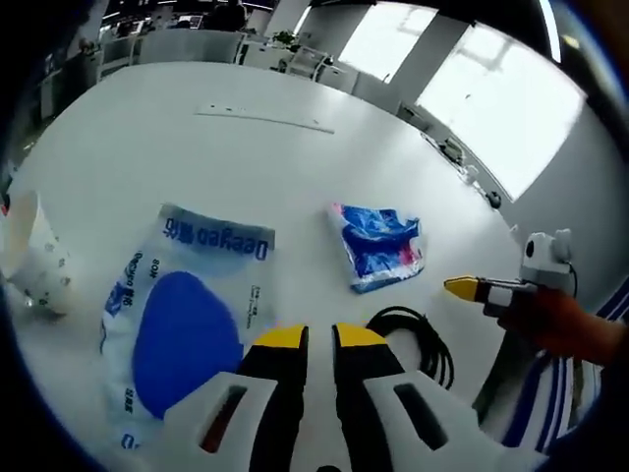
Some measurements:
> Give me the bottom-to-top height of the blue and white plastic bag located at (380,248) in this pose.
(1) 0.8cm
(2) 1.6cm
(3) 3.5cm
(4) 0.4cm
(3)
